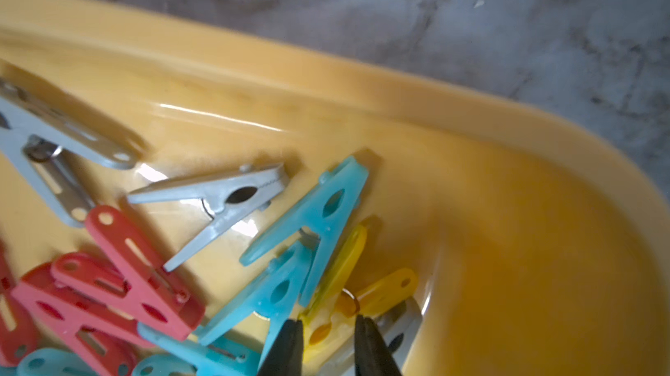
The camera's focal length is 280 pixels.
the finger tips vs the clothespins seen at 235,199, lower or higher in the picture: lower
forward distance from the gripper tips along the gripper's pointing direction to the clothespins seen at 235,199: 2.3 centimeters
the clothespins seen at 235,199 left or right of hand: left
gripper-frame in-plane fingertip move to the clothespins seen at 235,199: 3.5 centimeters to the left and 3.6 centimeters up
